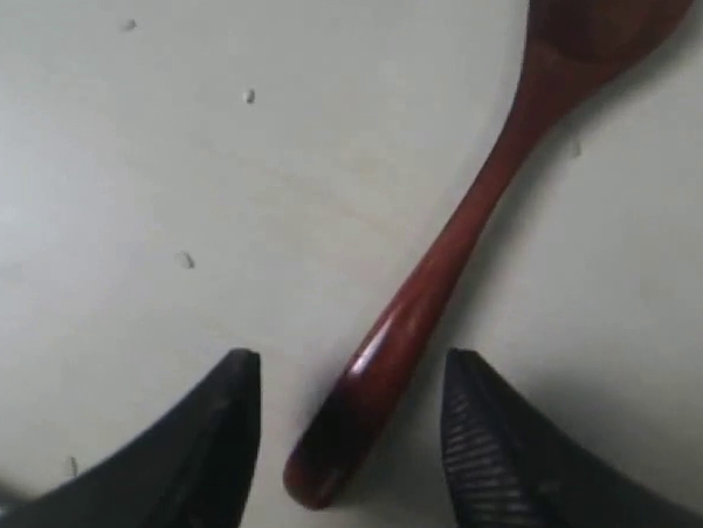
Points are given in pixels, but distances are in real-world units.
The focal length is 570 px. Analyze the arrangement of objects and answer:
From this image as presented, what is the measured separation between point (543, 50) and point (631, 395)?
0.088 metres

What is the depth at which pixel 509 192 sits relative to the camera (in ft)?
0.492

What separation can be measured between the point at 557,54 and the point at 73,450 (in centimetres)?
15.4

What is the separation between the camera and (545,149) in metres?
0.151

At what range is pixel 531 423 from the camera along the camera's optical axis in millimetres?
89

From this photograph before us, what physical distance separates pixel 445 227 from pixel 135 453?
9.1 centimetres

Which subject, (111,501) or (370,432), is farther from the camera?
(370,432)

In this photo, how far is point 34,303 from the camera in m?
0.147

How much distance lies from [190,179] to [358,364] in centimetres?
6.5

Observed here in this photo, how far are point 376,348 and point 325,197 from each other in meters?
0.041

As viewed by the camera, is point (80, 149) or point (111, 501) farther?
point (80, 149)

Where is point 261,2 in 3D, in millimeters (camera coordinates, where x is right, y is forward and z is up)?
(-25, 156, 72)

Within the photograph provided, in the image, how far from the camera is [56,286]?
0.485ft

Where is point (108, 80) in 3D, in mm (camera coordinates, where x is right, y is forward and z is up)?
(-65, 154, 49)

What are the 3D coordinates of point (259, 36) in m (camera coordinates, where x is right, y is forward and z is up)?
(-0.025, 0.155, 0.062)

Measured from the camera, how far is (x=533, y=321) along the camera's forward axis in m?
0.146

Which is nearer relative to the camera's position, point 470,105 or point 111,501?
point 111,501

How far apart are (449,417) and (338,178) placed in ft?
0.223

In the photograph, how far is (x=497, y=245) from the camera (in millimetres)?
149

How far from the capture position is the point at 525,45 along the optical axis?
0.145 metres

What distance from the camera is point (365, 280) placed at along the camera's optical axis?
148 mm
